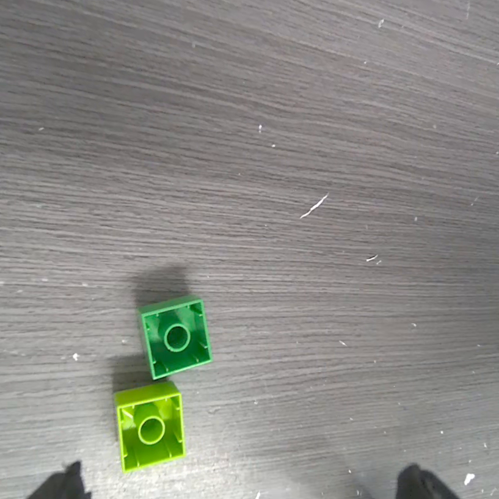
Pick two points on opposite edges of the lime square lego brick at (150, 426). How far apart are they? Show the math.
True span ~ 3.3 cm
Edge pixels: (118, 430), (182, 423)
Span in pixels = sqrt((182 - 118)**2 + (430 - 423)**2) = 64 px
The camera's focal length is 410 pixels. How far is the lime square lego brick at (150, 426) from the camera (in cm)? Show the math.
Depth = focal length * true span / span in pixels = 410 * 3.3 / 64 = 21.1 cm
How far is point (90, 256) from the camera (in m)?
0.210
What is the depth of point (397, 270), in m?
0.283
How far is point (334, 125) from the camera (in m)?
0.260
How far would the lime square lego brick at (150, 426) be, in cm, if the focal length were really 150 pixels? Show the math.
Depth = focal length * true span / span in pixels = 150 * 3.3 / 64 = 7.7 cm
